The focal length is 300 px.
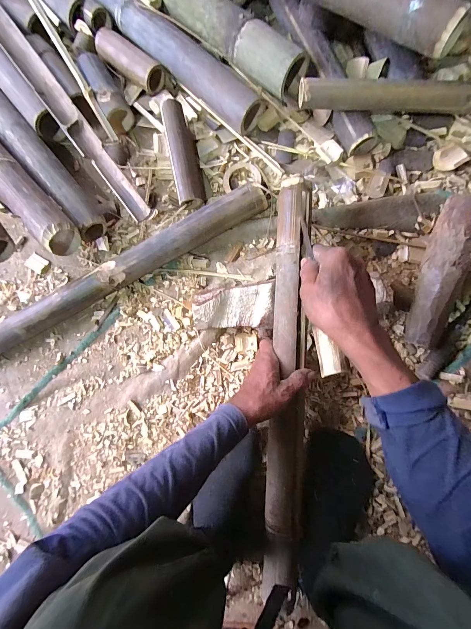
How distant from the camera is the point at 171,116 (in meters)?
0.552

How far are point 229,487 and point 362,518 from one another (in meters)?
0.231

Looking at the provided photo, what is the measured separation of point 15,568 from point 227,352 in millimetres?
375

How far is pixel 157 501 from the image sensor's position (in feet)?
1.021

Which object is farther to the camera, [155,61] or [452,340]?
[155,61]

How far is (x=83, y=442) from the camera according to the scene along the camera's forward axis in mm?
550

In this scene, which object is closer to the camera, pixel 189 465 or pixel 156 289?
pixel 189 465

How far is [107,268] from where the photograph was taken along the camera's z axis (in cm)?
52.6

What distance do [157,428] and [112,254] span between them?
344 millimetres

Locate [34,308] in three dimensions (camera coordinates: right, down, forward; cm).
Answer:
(-36.4, -1.2, 53.8)

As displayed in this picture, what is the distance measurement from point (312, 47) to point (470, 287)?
0.511 m

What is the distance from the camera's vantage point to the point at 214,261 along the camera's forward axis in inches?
22.19

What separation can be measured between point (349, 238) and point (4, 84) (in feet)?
2.411

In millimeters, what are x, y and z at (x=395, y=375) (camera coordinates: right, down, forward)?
(155, 60, 288)

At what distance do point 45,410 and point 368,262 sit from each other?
66.4 centimetres

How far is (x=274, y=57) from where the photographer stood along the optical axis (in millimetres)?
509

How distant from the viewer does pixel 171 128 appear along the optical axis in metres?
0.547

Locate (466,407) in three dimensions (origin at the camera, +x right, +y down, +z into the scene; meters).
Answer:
(0.383, 0.154, 0.494)

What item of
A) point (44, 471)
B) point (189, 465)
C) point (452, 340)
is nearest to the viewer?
point (189, 465)

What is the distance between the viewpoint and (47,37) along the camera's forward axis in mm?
592

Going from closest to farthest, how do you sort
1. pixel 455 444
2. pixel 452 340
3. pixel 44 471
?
pixel 455 444
pixel 452 340
pixel 44 471

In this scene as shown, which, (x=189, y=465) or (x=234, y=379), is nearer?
(x=189, y=465)

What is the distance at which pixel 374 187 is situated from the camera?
0.540 meters
